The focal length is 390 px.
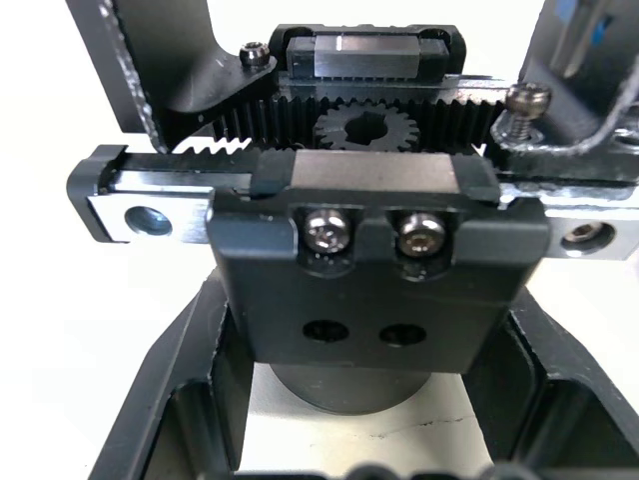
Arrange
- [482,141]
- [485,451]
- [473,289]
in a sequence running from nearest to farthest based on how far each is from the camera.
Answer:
[473,289] < [482,141] < [485,451]

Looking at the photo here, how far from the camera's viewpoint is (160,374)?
5.8 centimetres

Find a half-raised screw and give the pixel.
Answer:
(527, 98)

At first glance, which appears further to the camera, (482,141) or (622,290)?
(622,290)

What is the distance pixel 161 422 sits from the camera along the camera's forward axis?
0.053m

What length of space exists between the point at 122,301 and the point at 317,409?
0.068 metres

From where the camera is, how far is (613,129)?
0.165 ft

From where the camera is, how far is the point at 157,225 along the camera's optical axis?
0.205ft

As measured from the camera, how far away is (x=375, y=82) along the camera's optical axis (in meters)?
0.075

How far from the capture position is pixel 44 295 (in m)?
0.124

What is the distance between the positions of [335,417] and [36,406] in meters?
0.078

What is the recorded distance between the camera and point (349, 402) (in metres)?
0.088

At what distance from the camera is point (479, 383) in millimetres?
74

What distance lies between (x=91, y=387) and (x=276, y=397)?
49mm

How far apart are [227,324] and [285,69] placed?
0.050 m

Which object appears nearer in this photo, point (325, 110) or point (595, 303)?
point (325, 110)

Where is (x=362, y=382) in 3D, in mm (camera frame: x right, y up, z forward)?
(9, -29, 80)

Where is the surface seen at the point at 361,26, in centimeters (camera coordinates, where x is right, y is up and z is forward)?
(0.9, 4.2, 7.8)
